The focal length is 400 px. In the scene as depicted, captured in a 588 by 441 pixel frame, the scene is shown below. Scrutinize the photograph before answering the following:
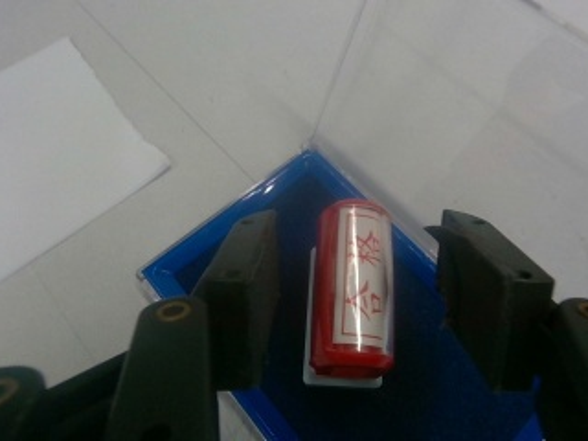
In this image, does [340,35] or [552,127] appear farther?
[340,35]

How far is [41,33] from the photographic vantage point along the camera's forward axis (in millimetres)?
227

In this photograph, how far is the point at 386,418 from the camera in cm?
12.5

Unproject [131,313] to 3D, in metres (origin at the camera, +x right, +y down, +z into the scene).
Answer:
(-0.062, 0.036, 0.158)

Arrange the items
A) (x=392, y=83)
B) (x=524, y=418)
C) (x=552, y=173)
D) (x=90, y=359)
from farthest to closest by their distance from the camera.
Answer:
(x=392, y=83)
(x=552, y=173)
(x=90, y=359)
(x=524, y=418)

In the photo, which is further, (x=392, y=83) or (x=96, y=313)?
(x=392, y=83)

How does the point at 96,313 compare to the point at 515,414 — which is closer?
the point at 515,414

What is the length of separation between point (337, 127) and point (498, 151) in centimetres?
7.8

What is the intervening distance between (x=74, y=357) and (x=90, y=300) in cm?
2.1

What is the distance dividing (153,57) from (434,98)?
148mm

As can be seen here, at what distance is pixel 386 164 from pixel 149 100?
0.121 metres

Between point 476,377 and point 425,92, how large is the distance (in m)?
0.137

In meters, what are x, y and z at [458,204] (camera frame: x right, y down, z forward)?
(0.073, -0.007, 0.171)

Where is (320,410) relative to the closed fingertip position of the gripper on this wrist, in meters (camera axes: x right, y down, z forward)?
(-0.008, 0.054, 0.016)

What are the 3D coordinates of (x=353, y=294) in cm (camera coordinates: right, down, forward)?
(1.4, 1.7, 9.2)

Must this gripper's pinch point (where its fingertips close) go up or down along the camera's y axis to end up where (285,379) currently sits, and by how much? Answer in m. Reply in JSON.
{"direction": "down", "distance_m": 0.046}

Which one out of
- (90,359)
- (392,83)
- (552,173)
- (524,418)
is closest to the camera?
(524,418)

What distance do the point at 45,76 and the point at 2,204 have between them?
0.074m

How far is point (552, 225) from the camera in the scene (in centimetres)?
16.5

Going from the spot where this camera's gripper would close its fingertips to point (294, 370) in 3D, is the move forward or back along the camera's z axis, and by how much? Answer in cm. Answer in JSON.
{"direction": "forward", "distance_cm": 2.1}

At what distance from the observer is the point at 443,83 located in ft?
0.658

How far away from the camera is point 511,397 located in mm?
124

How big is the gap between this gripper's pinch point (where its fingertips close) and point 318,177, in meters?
0.056

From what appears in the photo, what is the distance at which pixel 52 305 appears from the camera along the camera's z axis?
6.32 inches

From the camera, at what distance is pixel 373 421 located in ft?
0.410

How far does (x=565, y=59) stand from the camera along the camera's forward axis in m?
0.206

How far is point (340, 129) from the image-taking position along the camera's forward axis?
19.1cm
